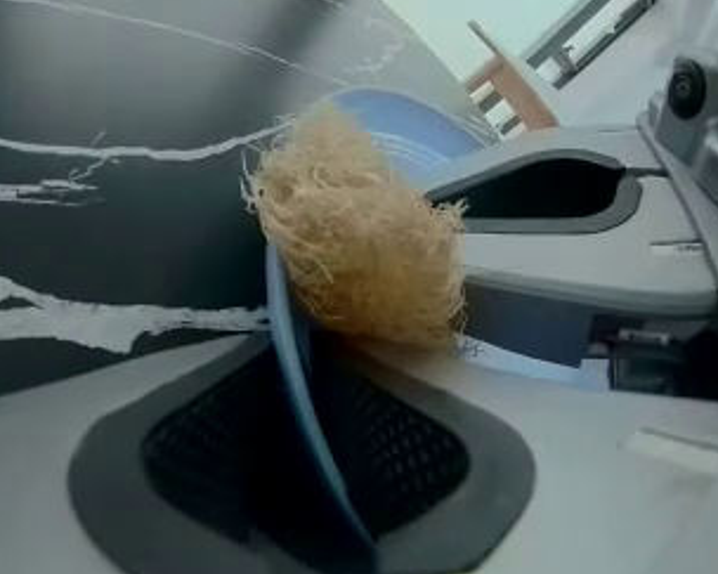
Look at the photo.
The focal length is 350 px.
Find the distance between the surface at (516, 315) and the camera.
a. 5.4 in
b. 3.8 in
b.
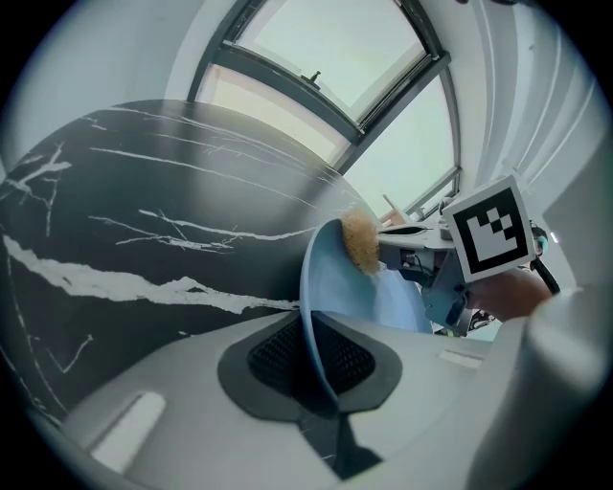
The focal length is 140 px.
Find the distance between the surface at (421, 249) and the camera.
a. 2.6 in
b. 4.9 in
b.
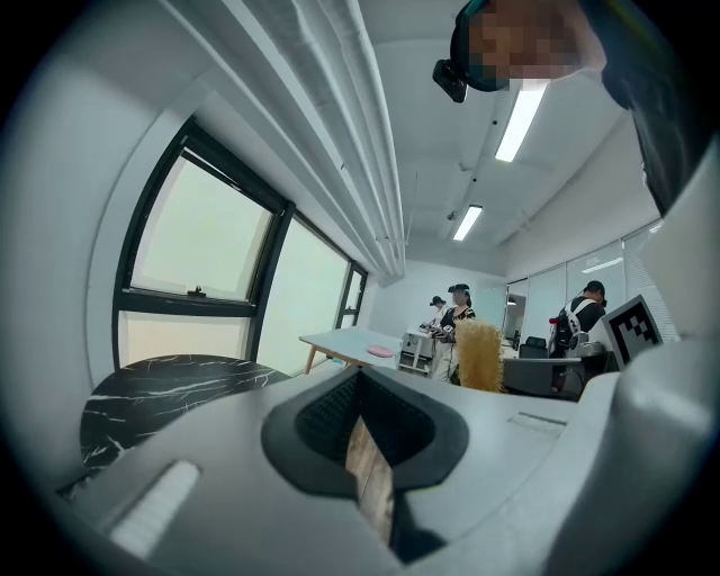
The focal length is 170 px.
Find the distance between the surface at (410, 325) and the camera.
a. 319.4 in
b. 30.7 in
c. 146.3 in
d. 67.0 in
c.
